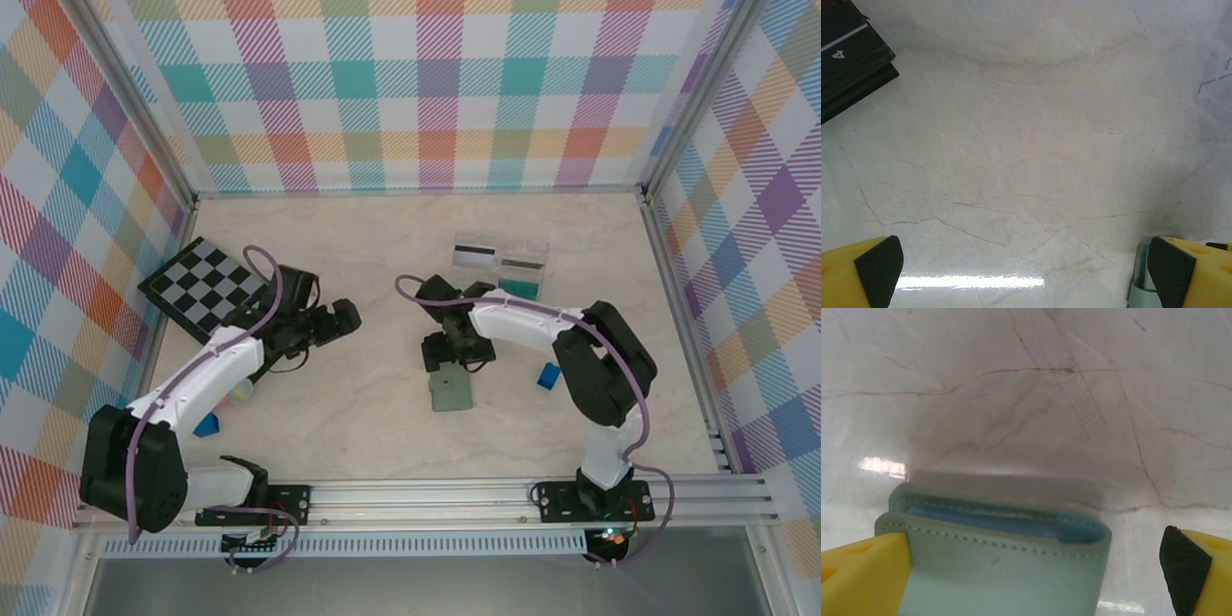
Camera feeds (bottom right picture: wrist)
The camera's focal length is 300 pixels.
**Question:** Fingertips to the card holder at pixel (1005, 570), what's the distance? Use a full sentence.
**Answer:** Right now, the card holder at pixel (1005, 570) is 12 millimetres from the gripper tips.

